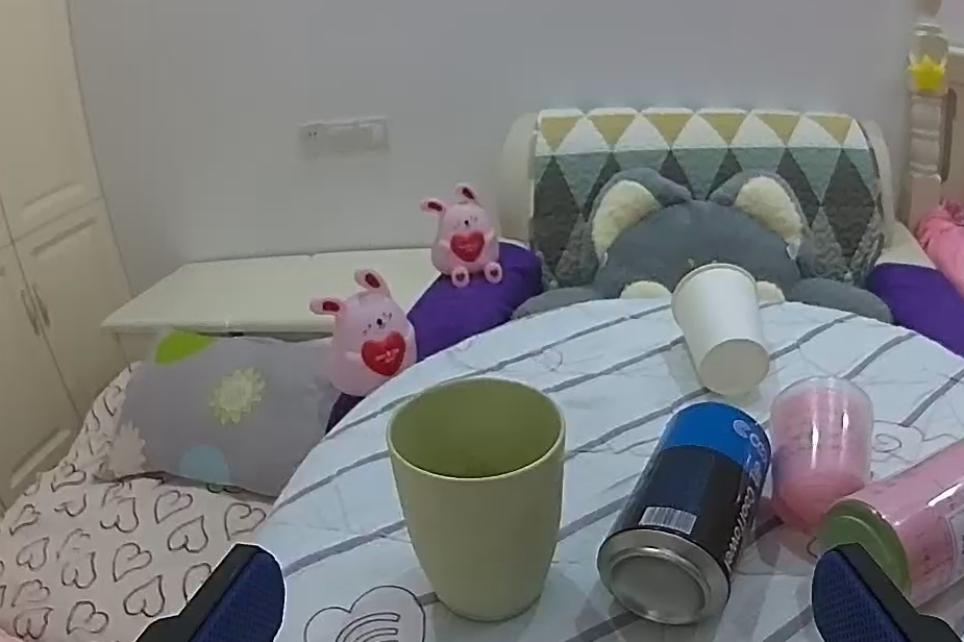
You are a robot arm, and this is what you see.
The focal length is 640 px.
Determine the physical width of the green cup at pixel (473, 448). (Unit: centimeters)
About 6.9 cm.
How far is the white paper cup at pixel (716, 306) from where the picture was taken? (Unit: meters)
About 0.459 m.
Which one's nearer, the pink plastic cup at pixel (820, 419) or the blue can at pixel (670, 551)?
The blue can.
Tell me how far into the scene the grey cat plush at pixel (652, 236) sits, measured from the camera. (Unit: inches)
About 40.5 in.
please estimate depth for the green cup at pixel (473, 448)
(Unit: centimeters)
About 31.3 cm.
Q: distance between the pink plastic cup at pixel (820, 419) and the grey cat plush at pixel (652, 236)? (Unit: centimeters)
About 74.0 cm.
